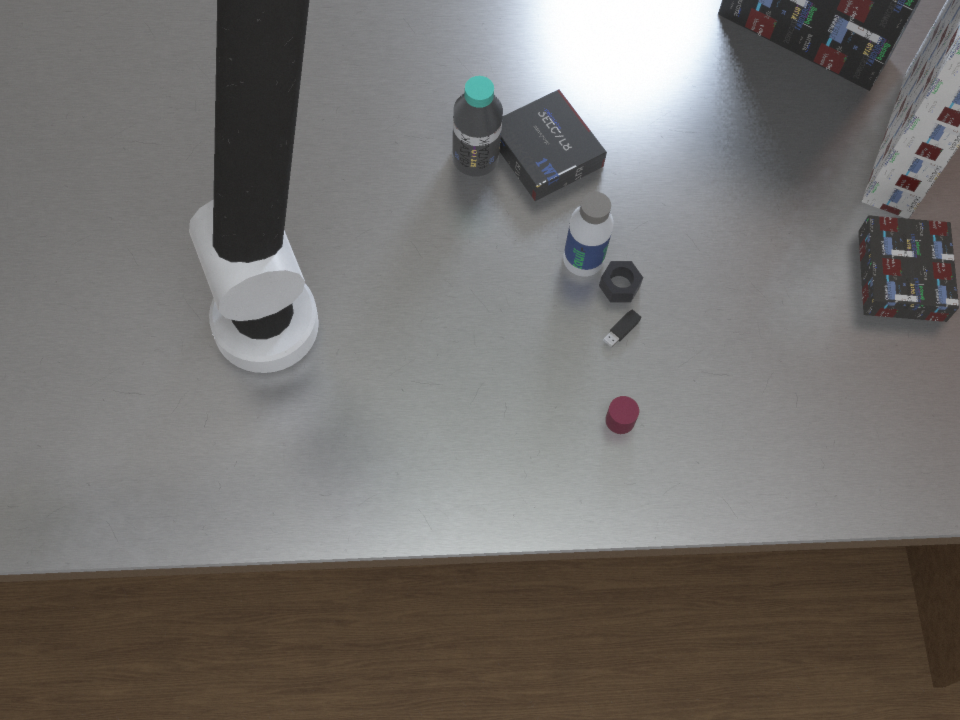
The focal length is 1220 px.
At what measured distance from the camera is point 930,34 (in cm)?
133.3

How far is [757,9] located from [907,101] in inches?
8.47

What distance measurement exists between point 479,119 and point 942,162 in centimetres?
47.3

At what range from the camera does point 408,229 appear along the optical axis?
51.66 inches

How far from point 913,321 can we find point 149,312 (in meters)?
0.80

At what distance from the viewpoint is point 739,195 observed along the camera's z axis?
1345 mm

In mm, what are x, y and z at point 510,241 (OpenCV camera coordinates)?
(33, -127, 1311)

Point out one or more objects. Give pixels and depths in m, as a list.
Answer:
- nut (625, 272): 1.288 m
- cylinder (622, 415): 1.203 m

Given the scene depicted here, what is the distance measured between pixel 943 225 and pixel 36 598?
155.3 cm

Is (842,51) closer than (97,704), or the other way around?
(842,51)

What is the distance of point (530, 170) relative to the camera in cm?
131.3

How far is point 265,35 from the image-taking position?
826mm

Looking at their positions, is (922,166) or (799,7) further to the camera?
(799,7)

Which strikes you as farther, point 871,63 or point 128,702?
point 128,702

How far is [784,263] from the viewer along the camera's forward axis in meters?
1.31

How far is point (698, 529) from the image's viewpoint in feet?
3.89

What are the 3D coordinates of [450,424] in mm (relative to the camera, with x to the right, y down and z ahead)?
(-30, 65, 1222)

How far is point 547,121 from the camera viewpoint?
1340 mm
